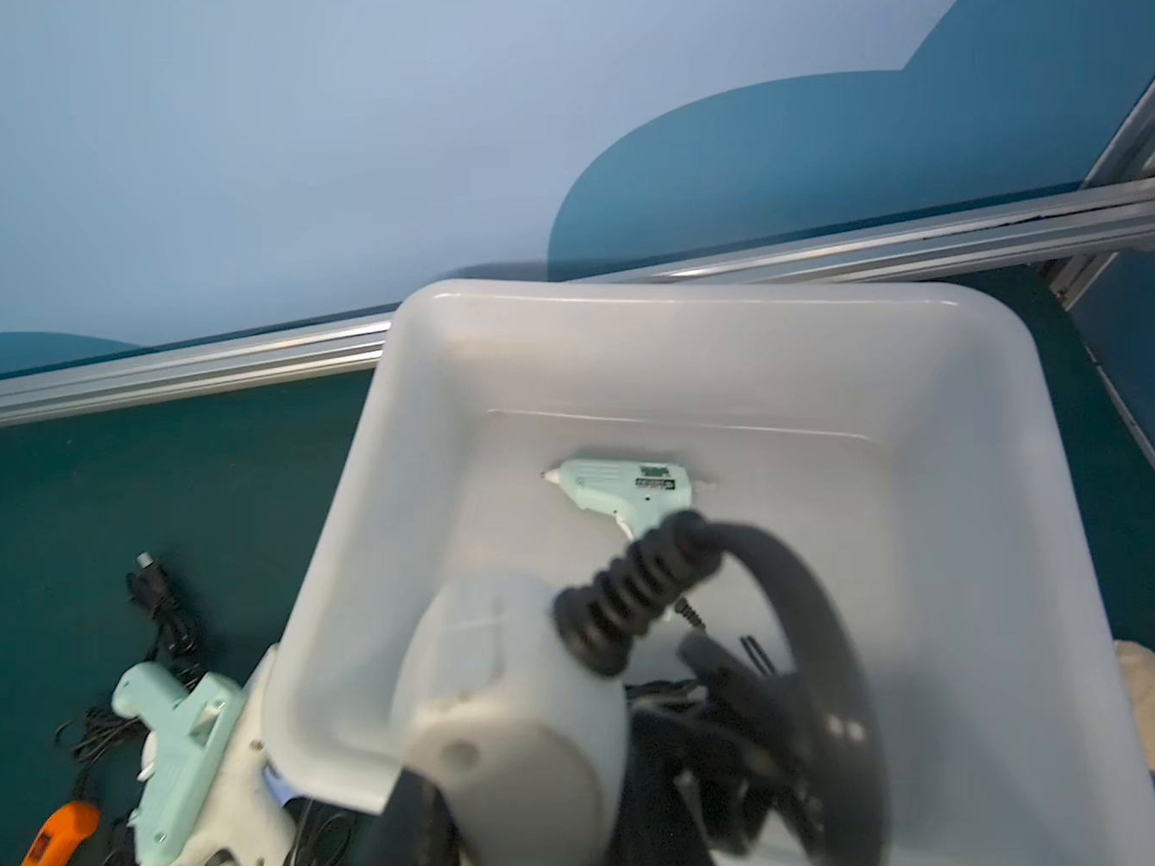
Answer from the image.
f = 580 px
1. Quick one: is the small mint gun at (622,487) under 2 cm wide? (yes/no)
no
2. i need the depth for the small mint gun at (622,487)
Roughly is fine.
42 cm
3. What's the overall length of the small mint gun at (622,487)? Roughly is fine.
9 cm
